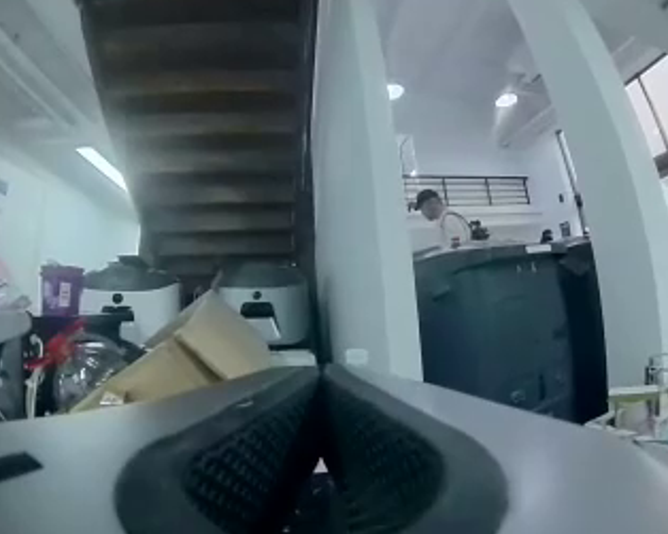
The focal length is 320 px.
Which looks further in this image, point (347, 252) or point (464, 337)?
point (347, 252)

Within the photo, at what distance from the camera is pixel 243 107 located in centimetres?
183.8

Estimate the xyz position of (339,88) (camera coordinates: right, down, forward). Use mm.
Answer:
(27, -819, 1335)

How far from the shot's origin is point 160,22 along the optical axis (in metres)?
1.36

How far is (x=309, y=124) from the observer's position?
6.588ft

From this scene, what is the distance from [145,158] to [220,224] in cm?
76.2

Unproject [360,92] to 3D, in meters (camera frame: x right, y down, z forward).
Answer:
(0.095, -0.599, 1.004)

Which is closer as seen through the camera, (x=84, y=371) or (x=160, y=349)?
(x=160, y=349)

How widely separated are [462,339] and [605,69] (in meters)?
1.20

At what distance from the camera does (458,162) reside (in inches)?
214.98

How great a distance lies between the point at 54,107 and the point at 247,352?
8.706ft

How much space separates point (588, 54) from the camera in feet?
2.95

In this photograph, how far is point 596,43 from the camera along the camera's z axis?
925 millimetres

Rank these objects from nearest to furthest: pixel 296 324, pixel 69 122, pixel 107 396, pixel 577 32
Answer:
pixel 107 396, pixel 577 32, pixel 296 324, pixel 69 122

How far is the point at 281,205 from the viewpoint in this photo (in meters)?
2.48

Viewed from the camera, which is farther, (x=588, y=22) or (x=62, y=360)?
(x=588, y=22)

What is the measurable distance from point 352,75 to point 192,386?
113.6cm

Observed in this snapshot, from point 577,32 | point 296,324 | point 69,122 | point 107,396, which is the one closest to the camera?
point 107,396

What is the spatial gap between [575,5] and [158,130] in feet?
8.01

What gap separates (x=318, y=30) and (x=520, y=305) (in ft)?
5.93

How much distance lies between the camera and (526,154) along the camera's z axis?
18.774 ft

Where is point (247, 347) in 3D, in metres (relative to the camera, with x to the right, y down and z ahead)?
(-0.230, 0.222, 0.860)

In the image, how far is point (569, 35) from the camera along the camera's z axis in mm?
927
